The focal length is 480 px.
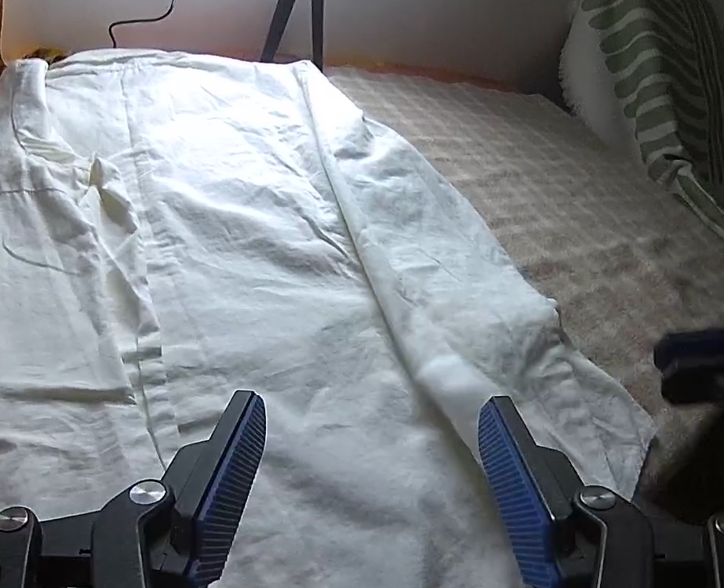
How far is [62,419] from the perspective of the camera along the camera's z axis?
162 millimetres

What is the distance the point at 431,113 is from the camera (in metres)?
0.547

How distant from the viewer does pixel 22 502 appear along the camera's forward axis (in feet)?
0.423

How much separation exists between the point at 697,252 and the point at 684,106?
1.336 ft

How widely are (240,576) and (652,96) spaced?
0.868 m

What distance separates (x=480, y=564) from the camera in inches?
7.20

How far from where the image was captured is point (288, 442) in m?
0.200

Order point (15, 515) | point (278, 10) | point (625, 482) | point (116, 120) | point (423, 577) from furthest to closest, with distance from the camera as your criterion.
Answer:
point (278, 10) → point (116, 120) → point (625, 482) → point (423, 577) → point (15, 515)

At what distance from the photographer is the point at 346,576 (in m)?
0.164

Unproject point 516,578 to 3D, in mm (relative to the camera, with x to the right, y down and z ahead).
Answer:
(68, 128, 181)

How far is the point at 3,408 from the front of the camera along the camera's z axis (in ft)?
0.490

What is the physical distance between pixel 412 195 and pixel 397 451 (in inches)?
8.08

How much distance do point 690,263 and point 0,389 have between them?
2.042 ft

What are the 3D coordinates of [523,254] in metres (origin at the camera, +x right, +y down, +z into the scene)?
(0.128, -0.031, 0.368)

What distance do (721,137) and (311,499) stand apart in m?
1.171

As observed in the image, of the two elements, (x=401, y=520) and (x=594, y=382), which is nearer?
(x=401, y=520)

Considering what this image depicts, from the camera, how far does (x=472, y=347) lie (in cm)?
25.9

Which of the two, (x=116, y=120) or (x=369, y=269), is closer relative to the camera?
(x=369, y=269)

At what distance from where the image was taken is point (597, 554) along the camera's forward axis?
0.204ft

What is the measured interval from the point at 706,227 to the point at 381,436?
64.3 cm

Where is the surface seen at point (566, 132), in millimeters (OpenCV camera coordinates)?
(318, -248, 672)

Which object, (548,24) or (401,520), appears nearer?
(401,520)

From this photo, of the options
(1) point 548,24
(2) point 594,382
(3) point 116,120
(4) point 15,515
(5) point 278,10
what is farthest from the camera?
(1) point 548,24
